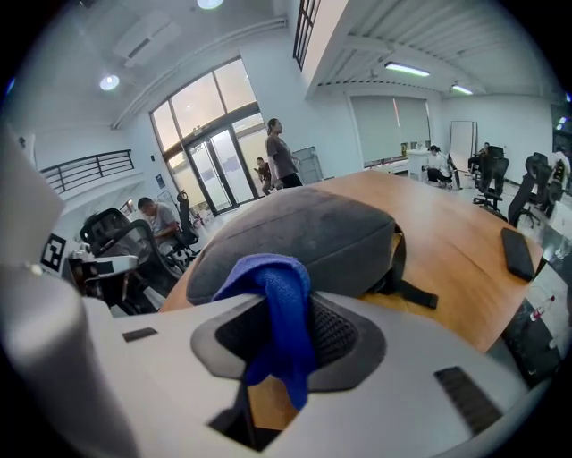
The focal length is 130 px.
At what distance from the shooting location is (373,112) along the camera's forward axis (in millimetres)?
2806

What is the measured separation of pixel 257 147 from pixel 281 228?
425.9 centimetres

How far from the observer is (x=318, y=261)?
13.7 cm

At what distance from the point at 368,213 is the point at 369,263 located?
0.202 ft

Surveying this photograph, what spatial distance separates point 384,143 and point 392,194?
4.477m

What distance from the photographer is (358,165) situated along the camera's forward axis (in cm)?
346.8

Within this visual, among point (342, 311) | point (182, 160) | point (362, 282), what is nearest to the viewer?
point (342, 311)

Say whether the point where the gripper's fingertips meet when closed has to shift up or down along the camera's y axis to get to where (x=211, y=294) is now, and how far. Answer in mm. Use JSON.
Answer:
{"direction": "down", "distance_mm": 29}

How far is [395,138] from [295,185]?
407.7 centimetres

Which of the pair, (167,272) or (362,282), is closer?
(362,282)

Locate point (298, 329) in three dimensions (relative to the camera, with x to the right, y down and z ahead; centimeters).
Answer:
(0.8, 7.6, 8.5)

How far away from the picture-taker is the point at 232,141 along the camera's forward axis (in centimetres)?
351.7

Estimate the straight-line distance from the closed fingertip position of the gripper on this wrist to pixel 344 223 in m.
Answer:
0.100

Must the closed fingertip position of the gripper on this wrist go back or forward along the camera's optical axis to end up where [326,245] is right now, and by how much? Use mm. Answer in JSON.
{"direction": "forward", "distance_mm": 33}

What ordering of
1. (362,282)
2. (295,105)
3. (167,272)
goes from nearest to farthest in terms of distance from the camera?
(362,282)
(167,272)
(295,105)

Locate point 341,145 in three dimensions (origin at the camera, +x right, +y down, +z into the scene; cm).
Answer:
(151.2, -221.3, 323.8)

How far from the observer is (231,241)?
0.558ft

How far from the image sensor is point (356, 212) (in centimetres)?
15.3

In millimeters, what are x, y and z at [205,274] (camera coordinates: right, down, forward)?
(-103, 61, 150)

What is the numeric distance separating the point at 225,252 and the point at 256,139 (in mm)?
4308

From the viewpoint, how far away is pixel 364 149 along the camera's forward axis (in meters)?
3.331

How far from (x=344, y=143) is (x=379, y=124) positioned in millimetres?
1380

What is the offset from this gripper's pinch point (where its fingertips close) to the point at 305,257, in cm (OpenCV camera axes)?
(2.6, -2.0, 3.1)

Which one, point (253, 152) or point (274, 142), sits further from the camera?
point (253, 152)

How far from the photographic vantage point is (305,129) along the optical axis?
10.158 feet

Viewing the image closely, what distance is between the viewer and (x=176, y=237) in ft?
5.246
